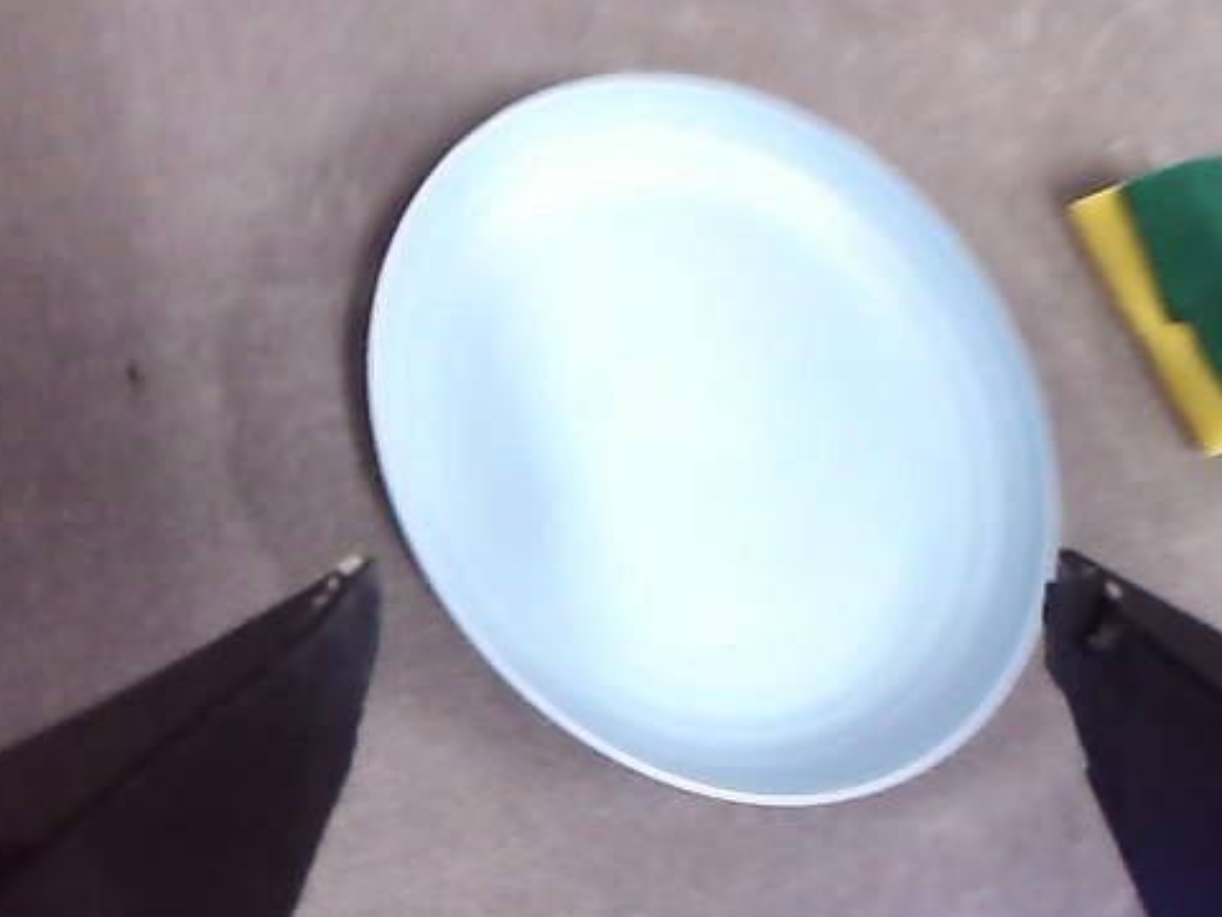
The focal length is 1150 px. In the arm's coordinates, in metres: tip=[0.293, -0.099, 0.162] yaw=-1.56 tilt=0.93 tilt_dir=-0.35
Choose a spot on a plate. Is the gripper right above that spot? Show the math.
Plate: at (703, 396)
Going straight down, the gripper lands at: (409, 785)
Error right in the picture ≈ 0.068 m
Error up in the picture ≈ 0.107 m
Picture right, in the arm's axes = (cos(yaw), sin(yaw)) = (cos(-1.56), sin(-1.56)) = (0.011, -1.000)
Picture up, in the arm's axes = (-sin(yaw), cos(yaw)) = (1.000, 0.011)
Move = error right × picture right + error up × picture up = 0.068 × (0.011, -1.000) + 0.107 × (1.000, 0.011) = (0.108, -0.067) m
Target = tip + move = (0.293, -0.099) + (0.108, -0.067) = (0.401, -0.166) m
Distance to move = √(0.108² + (-0.067)²) = 0.127 m
Lined up (within 0.02 m)? 0.127 ≥ 0.02, so no
